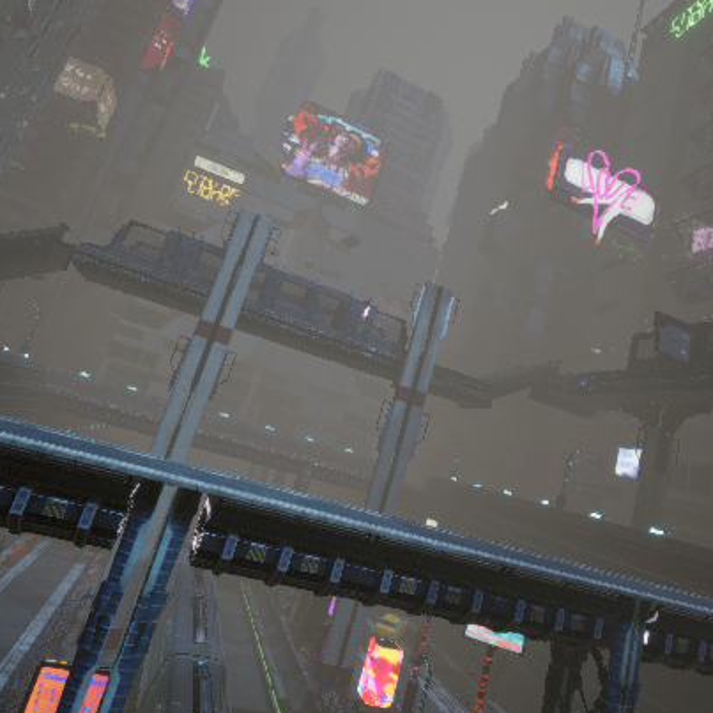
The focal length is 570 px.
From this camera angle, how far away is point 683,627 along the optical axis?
17.0 metres

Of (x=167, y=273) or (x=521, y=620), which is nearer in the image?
(x=521, y=620)

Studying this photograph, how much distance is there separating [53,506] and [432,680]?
38253 mm

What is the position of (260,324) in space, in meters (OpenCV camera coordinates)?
(-6.33, -2.37, 39.58)

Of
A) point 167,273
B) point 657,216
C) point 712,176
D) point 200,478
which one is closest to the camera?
point 200,478

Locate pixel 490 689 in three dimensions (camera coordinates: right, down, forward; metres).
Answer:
(9.98, 23.81, 42.29)

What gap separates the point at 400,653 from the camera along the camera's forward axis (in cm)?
4738

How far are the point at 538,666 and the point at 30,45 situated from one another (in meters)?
71.6

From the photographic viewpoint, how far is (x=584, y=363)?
223 ft

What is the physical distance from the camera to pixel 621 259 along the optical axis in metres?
67.2

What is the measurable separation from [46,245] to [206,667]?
27.1 meters

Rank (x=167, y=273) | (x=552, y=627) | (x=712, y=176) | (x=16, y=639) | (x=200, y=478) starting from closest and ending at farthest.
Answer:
(x=200, y=478), (x=552, y=627), (x=16, y=639), (x=167, y=273), (x=712, y=176)

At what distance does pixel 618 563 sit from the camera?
113 feet

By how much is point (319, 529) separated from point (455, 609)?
4757 millimetres

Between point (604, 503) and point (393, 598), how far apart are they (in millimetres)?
50188

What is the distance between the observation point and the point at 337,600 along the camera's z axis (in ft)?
133

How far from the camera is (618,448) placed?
190ft

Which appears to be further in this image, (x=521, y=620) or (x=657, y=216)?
(x=657, y=216)

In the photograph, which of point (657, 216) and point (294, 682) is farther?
point (657, 216)

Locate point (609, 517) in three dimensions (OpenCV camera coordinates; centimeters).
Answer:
(2588, 1610, 5671)

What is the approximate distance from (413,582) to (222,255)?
2805 cm

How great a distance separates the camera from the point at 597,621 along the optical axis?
1632 cm

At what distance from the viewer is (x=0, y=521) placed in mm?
13184
